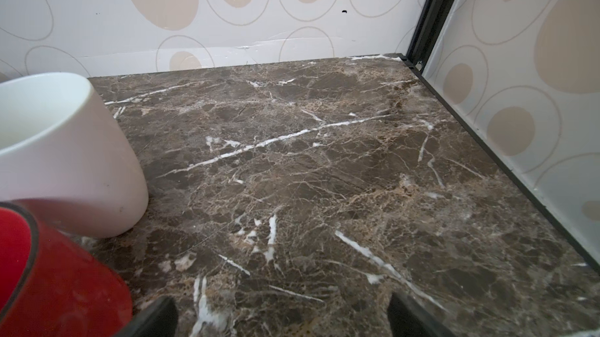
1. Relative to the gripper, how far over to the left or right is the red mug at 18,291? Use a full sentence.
In the left-right direction, the red mug at 18,291 is displaced from the claw by 3.9 in left.
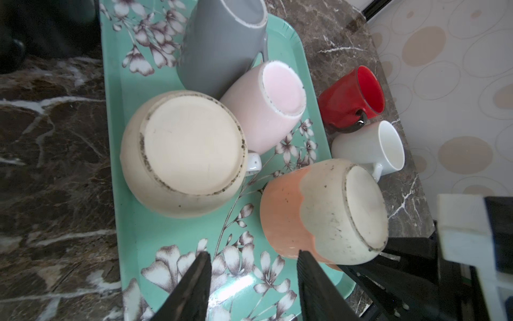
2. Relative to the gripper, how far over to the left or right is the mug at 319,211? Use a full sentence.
In the left-right direction, the mug at 319,211 is displaced from the claw by 2.1 in right.
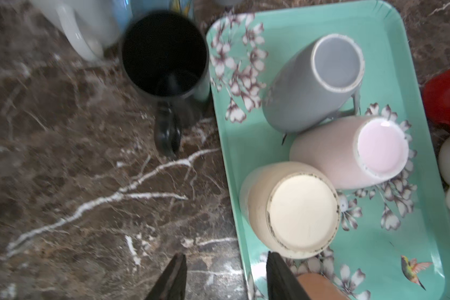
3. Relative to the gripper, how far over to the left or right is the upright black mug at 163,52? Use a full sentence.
In the left-right direction, the upright black mug at 163,52 is displaced from the claw by 3.0 in left.
